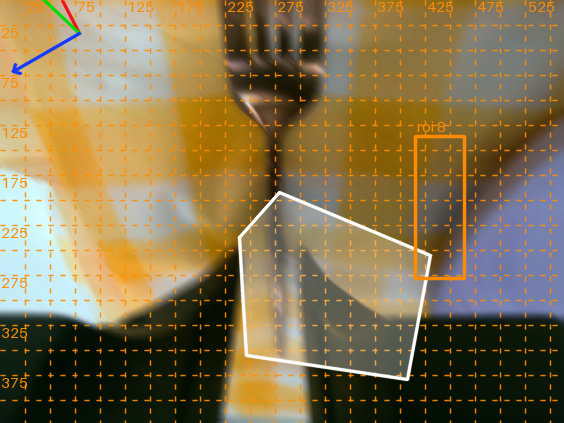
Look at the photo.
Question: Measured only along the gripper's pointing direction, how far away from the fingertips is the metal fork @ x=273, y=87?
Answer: 0.7 cm.

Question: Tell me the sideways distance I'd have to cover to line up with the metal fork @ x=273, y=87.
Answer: 0.4 cm right.

